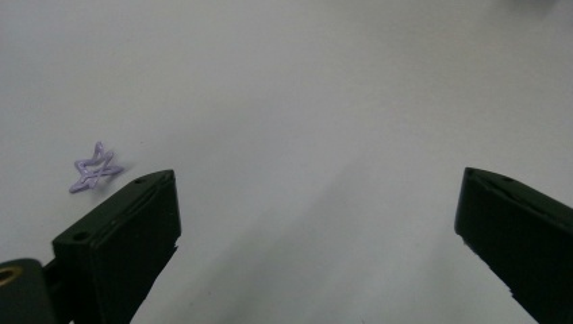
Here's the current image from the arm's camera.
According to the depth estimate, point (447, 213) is 152 mm from the camera.
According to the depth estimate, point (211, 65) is 207 mm from the camera.
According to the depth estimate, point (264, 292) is 129 mm from the camera.
